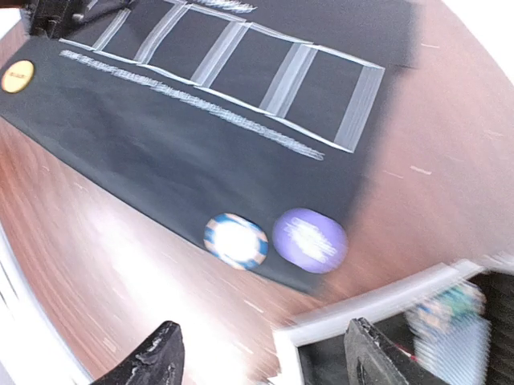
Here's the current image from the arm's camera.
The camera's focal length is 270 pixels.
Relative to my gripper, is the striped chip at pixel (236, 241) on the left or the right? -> Left
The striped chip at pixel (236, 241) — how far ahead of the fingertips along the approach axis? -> About 13 centimeters
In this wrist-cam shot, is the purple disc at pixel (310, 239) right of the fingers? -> Yep
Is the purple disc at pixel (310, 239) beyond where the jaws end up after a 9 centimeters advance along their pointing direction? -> Yep
